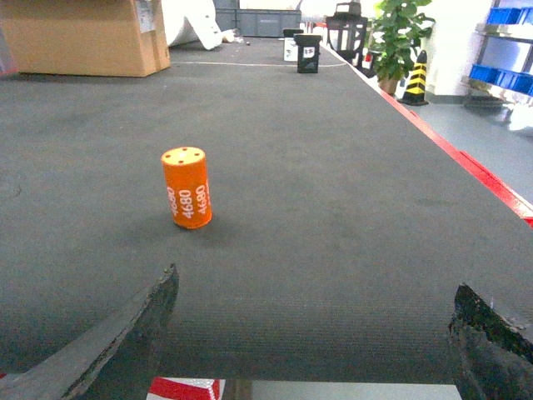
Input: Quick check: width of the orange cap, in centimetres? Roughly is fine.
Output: 4
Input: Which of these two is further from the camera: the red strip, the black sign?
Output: black sign
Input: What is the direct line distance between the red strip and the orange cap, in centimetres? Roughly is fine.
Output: 47
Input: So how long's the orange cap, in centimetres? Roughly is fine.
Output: 9
